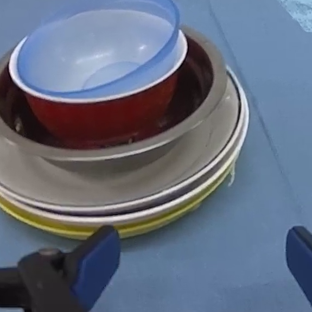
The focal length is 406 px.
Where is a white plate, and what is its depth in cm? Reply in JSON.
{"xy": [70, 209], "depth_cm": 18.8}
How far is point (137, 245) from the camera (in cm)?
22.0
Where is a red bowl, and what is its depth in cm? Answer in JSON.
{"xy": [103, 113], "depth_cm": 20.5}
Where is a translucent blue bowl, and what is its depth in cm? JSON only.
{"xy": [97, 51], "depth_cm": 26.1}
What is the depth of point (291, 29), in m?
0.429
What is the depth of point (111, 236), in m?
0.130
